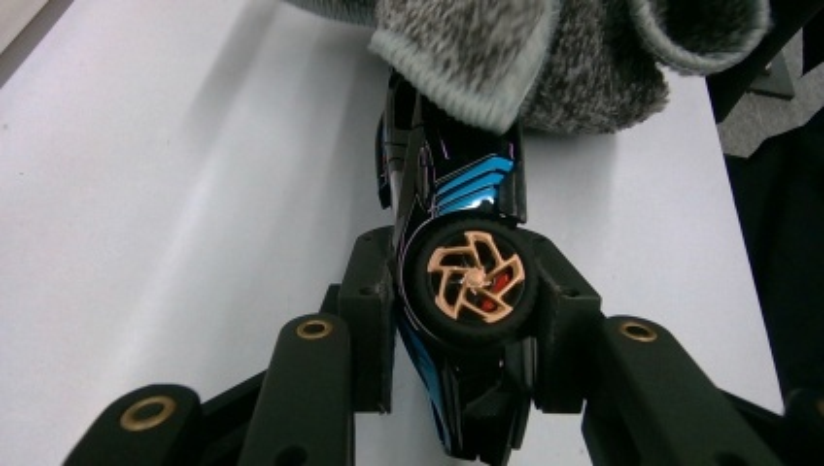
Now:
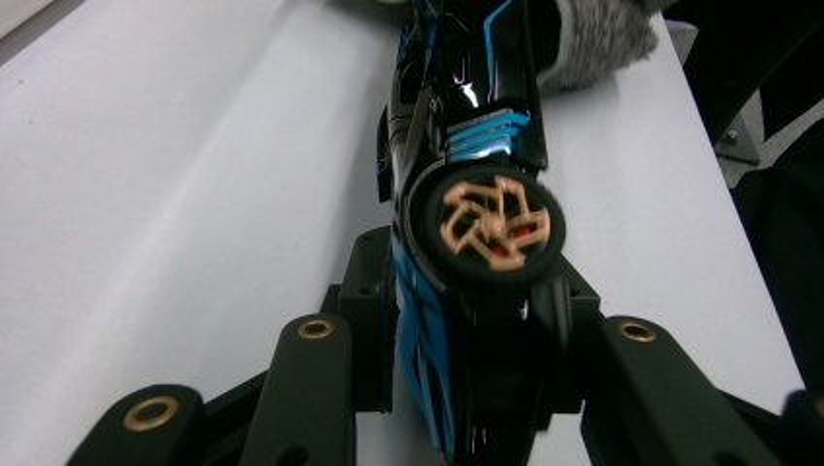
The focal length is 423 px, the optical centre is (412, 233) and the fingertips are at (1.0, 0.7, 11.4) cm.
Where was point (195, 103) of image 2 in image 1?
[182, 138]
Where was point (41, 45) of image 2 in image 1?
[21, 80]
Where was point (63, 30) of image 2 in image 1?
[44, 51]
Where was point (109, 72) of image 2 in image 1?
[93, 108]
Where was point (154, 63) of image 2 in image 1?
[137, 92]
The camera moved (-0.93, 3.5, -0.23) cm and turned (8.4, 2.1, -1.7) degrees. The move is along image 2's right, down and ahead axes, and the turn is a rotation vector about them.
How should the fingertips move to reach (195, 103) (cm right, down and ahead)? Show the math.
In image 1: (182, 138)
Lens distortion: small
With the camera's turn undone = (182, 138) rotated by (-8.4, -2.1, 1.7) degrees = (169, 193)
Parallax in y = 193 - 103 = 90 px
Pixels from centre = 193 - 233 = -40 px
Depth = (focal length * move down - pixels from centre * move ahead) / parallax = (423 * 3.5 - (-40) * (-0.23)) / 90 = (1480.5 - 9.2) / 90 = 1471.3 / 90 = 16.3 cm
Right of the camera = (x - centre x) * depth / focal length = (195 - 412) * 16.3 / 423 = -8.4 cm
Down from the camera = (y - centre y) * depth / focal length = (103 - 233) * 16.3 / 423 = -5.0 cm
Offset = (right, down, depth) - fingertips = (-8.4, -5.0, 16.3) - (1.0, 0.7, 11.4) = (-9.4, -5.7, 4.9) cm
Between the fingers? no
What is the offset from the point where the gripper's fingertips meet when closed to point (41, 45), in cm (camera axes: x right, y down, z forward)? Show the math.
In image 1: (21, 80)
Lens distortion: small
With the camera's turn undone = (21, 80) rotated by (-8.4, -2.1, 1.7) degrees = (13, 132)
Parallax in y = 132 - 45 = 87 px
Pixels from centre = 132 - 233 = -101 px
Depth = (focal length * move down - pixels from centre * move ahead) / parallax = (423 * 3.5 - (-101) * (-0.23)) / 87 = (1480.5 - 23.23) / 87 = 1457.27 / 87 = 16.8 cm
Right of the camera = (x - centre x) * depth / focal length = (41 - 412) * 16.8 / 423 = -14.7 cm
Down from the camera = (y - centre y) * depth / focal length = (45 - 233) * 16.8 / 423 = -7.5 cm
Offset = (right, down, depth) - fingertips = (-14.7, -7.5, 16.8) - (1.0, 0.7, 11.4) = (-15.7, -8.2, 5.4) cm
Between the fingers? no
